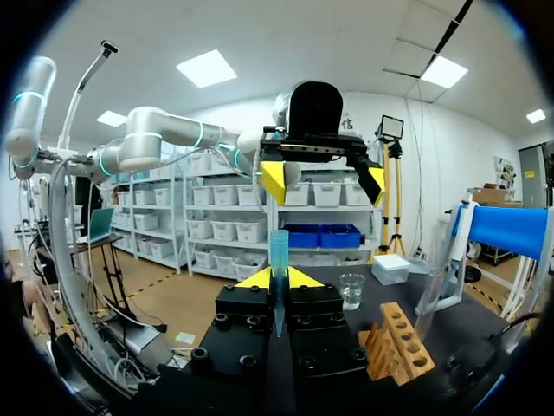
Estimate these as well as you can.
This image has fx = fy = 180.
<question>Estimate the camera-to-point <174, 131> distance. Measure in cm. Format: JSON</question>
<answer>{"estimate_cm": 47}</answer>
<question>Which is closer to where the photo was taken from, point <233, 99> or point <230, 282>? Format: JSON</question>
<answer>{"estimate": "point <230, 282>"}</answer>
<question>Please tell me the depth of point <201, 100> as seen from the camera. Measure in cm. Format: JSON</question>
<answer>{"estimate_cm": 246}</answer>
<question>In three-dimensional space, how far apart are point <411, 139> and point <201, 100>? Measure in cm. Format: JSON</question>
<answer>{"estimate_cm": 333}</answer>
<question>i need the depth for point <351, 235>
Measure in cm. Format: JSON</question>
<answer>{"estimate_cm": 168}</answer>
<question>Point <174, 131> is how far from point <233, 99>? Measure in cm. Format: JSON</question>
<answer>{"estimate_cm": 255}</answer>
